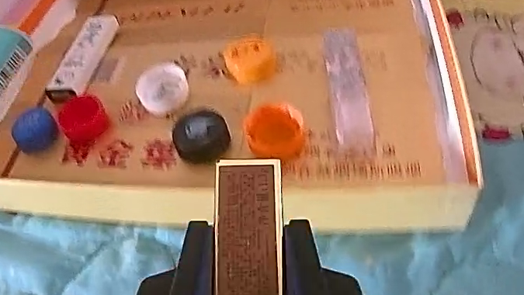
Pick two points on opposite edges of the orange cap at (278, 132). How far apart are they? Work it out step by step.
Real size ≈ 3.1 cm
Endpoints: (244, 132), (304, 132)
Size in pixels = 304 - 244 = 60 px
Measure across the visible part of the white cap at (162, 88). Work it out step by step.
Real size ≈ 3.2 cm
Endpoints: (140, 101), (186, 75)
Size in pixels = √((186 - 140)² + (101 - 75)²) = 53 px
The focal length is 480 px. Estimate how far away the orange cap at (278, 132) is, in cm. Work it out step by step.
Depth = focal length · real size / size in pixels = 480 · 3.1 / 60 = 24.8 cm
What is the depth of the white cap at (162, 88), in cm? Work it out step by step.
Depth = focal length · real size / size in pixels = 480 · 3.2 / 53 = 29.0 cm
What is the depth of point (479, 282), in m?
0.18
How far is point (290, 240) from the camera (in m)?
0.11
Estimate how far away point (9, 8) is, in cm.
45.8
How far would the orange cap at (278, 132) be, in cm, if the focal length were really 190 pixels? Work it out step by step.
Depth = focal length · real size / size in pixels = 190 · 3.1 / 60 = 9.8 cm
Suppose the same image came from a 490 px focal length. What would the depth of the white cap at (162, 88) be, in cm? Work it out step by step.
Depth = focal length · real size / size in pixels = 490 · 3.2 / 53 = 29.6 cm
